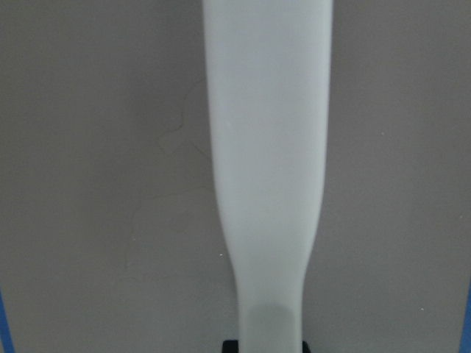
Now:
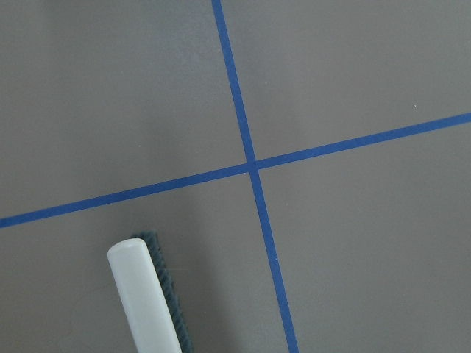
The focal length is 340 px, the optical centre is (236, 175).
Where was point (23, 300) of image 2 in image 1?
[121, 67]
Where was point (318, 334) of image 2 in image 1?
out of view
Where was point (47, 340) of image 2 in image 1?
[151, 134]
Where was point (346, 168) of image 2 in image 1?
out of view
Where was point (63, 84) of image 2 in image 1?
out of view
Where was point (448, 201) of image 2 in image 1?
out of view
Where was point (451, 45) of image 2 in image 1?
out of view
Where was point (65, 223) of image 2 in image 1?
out of view
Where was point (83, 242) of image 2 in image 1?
out of view
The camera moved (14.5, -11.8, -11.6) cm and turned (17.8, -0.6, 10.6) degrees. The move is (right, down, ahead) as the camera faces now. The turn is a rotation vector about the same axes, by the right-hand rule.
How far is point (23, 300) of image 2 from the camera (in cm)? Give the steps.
Same point in image 1: (121, 67)
Lens distortion: small
Without the rotation = (121, 67) rotated by (-17.8, 0.6, -10.6) degrees = (122, 197)
Shift in y = 197 - 300 = -103 px
Pixels from centre = 197 - 175 = 22 px
Depth = (focal length * move down - pixels from centre * move ahead) / shift = (340 * (-11.8) - 22 * (-11.6)) / (-103) = (-4012 - (-255.2)) / (-103) = -3756.8 / (-103) = 36.5 cm
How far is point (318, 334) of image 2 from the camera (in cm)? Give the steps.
Same point in image 1: out of view, so can't triangulate
Estimated depth ~ 35.8 cm
